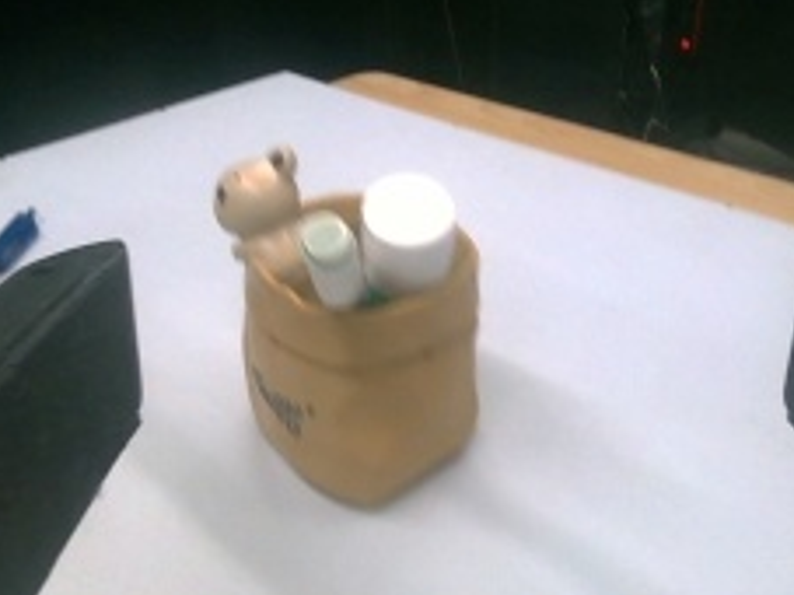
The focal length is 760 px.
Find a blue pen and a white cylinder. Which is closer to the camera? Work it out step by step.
Blue pen: at (19, 236), depth ≈ 40.7 cm
White cylinder: at (410, 218), depth ≈ 20.2 cm
Compare the depths: 20.2 < 40.7
Answer: white cylinder
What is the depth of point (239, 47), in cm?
139.8
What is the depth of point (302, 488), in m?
0.25
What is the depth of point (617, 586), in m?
0.22
